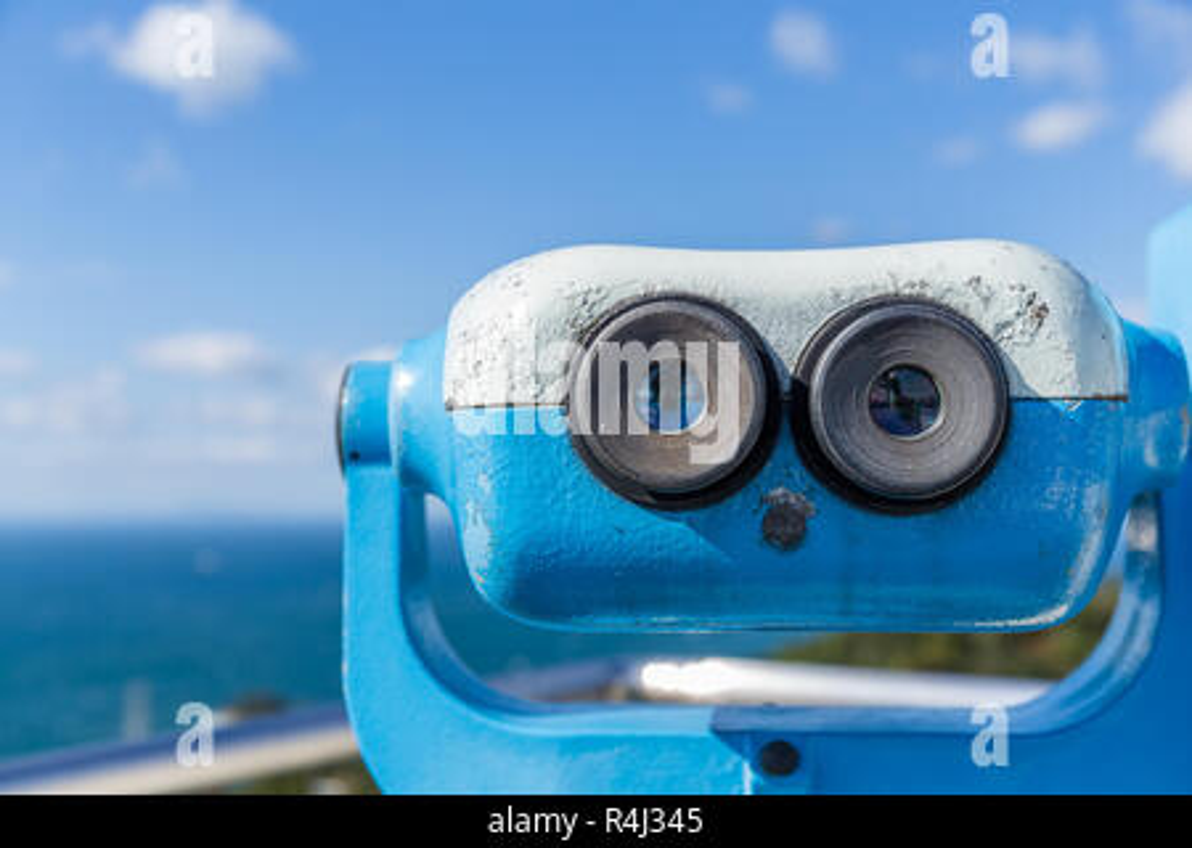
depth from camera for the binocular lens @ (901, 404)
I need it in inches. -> 19
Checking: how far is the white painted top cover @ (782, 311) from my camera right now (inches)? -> 19
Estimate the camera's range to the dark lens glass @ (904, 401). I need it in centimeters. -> 49
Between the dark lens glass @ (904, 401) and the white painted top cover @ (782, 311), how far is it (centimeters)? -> 4
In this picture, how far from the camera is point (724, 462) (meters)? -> 0.48
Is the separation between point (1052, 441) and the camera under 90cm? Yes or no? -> Yes
